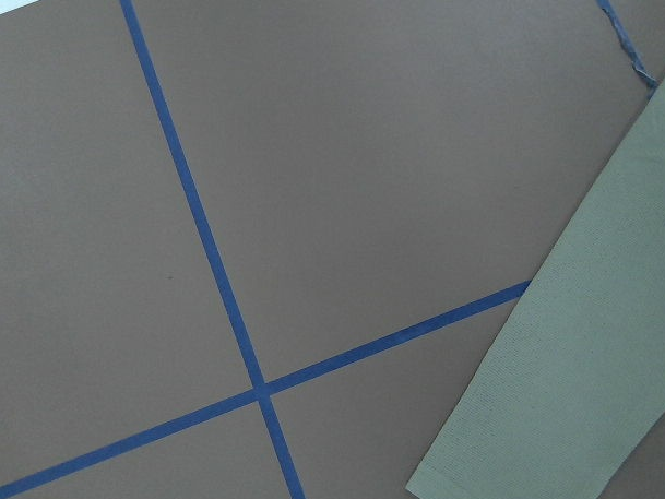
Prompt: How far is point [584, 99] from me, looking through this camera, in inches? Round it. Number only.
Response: 17

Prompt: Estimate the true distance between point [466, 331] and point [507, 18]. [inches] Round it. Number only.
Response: 11

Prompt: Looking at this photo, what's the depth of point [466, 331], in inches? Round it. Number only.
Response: 16

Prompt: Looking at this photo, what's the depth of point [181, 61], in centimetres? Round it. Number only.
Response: 45

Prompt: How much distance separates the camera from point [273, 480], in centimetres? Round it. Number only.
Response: 39

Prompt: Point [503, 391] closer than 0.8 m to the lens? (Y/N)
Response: Y

